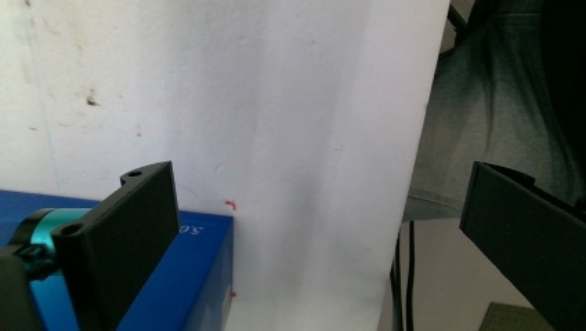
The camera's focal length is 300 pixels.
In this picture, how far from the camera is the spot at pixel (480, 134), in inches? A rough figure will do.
12 inches, roughly.
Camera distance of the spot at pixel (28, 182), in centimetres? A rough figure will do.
The camera is 26 centimetres from the spot at pixel (28, 182).
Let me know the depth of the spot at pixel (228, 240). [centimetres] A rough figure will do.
Maybe 24 centimetres.
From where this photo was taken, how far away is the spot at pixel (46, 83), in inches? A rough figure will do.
The camera is 9 inches from the spot at pixel (46, 83).
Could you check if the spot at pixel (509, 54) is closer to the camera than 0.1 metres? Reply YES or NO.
NO
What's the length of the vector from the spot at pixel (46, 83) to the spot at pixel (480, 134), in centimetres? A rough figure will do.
40 centimetres
